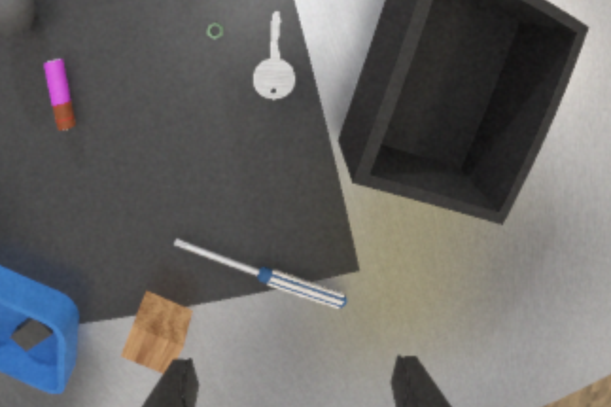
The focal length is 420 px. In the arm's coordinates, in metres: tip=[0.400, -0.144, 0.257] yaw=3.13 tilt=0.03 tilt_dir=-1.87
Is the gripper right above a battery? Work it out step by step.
Battery: pixel (59, 93)
Where the gripper would land: (289, 150)
Error right in the image ≈ -0.159 m
Error up in the image ≈ 0.054 m
Image right, in the arm's axes = (cos(yaw), sin(yaw)) = (cos(3.13), sin(3.13)) = (-1.000, 0.012)
Image up, in the arm's axes = (-sin(yaw), cos(yaw)) = (-0.012, -1.000)
Move = error right × image right + error up × image up = -0.159 × (-1.000, 0.012) + 0.054 × (-0.012, -1.000) = (0.158, -0.056) m
Goal = tip + move = (0.400, -0.144) + (0.158, -0.056) = (0.558, -0.200) m
Length of the move = √(0.158² + (-0.056)²) = 0.168 m
Lined up (within 0.02 m)? 0.168 ≥ 0.02, so no
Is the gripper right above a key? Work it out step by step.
Key: pixel (275, 69)
Where the gripper would land: (289, 150)
Error right in the image ≈ -0.008 m
Error up in the image ≈ 0.058 m
Image right, in the arm's axes = (cos(yaw), sin(yaw)) = (cos(3.13), sin(3.13)) = (-1.000, 0.012)
Image up, in the arm's axes = (-sin(yaw), cos(yaw)) = (-0.012, -1.000)
Move = error right × image right + error up × image up = -0.008 × (-1.000, 0.012) + 0.058 × (-0.012, -1.000) = (0.007, -0.058) m
Goal = tip + move = (0.400, -0.144) + (0.007, -0.058) = (0.407, -0.202) m
Length of the move = √(0.007² + (-0.058)²) = 0.058 m
Lined up (within 0.02 m)? 0.058 ≥ 0.02, so no
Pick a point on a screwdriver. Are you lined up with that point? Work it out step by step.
Screwdriver: pixel (277, 279)
Where the gripper would land: (289, 150)
Error right in the image ≈ -0.011 m
Error up in the image ≈ -0.103 m
Image right, in the arm's axes = (cos(yaw), sin(yaw)) = (cos(3.13), sin(3.13)) = (-1.000, 0.012)
Image up, in the arm's axes = (-sin(yaw), cos(yaw)) = (-0.012, -1.000)
Move = error right × image right + error up × image up = -0.011 × (-1.000, 0.012) + (-0.103) × (-0.012, -1.000) = (0.012, 0.103) m
Goal = tip + move = (0.400, -0.144) + (0.012, 0.103) = (0.412, -0.041) m
Length of the move = √(0.012² + 0.103²) = 0.104 m
Lined up (within 0.02 m)? 0.104 ≥ 0.02, so no
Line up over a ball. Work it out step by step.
Ball: pixel (10, 12)
Where the gripper would land: (289, 150)
Error right in the image ≈ -0.177 m
Error up in the image ≈ 0.117 m
Image right, in the arm's axes = (cos(yaw), sin(yaw)) = (cos(3.13), sin(3.13)) = (-1.000, 0.012)
Image up, in the arm's axes = (-sin(yaw), cos(yaw)) = (-0.012, -1.000)
Move = error right × image right + error up × image up = -0.177 × (-1.000, 0.012) + 0.117 × (-0.012, -1.000) = (0.176, -0.119) m
Goal = tip + move = (0.400, -0.144) + (0.176, -0.119) = (0.576, -0.263) m
Length of the move = √(0.176² + (-0.119)²) = 0.212 m
Lined up already (within 0.02 m)? 0.212 ≥ 0.02, so no
